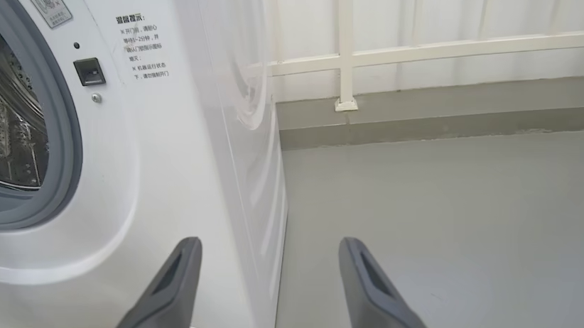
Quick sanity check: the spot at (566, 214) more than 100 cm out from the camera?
No
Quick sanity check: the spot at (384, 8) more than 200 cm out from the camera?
No
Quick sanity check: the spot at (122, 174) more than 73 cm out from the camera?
No
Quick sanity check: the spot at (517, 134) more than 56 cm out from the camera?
Yes
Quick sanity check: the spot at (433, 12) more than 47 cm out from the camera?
Yes
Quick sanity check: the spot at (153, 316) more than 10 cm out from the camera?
No
